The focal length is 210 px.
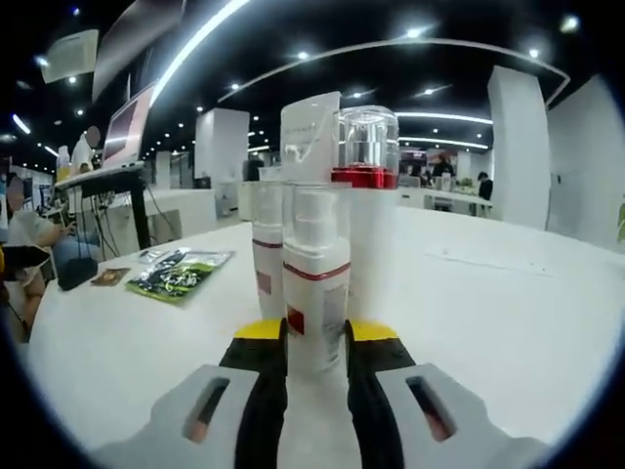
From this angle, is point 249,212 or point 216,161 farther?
point 216,161

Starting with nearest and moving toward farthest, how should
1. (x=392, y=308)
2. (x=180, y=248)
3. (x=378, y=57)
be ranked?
1. (x=392, y=308)
2. (x=180, y=248)
3. (x=378, y=57)

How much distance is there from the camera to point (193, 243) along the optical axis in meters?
0.368

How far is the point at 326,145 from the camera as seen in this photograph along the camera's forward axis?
127 millimetres

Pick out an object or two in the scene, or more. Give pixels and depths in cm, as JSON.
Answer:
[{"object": "tube", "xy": [311, 132], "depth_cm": 13.3}]

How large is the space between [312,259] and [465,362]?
0.152 metres

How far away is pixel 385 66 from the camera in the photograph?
231.9cm

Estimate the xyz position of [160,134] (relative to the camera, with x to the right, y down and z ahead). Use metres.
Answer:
(-3.968, -2.427, 3.726)

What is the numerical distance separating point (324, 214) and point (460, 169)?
540.0 centimetres

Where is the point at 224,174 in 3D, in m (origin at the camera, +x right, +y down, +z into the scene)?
(-1.989, -1.189, 4.031)

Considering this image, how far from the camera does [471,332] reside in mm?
136

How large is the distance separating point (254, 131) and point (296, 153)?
558.1 cm

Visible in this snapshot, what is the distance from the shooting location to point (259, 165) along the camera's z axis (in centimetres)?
346.6

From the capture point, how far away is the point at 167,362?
4.04 inches

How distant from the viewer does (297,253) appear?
0.096 metres

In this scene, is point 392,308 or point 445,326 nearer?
point 445,326

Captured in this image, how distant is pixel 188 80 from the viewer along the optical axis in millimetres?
2432

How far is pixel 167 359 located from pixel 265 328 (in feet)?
0.344
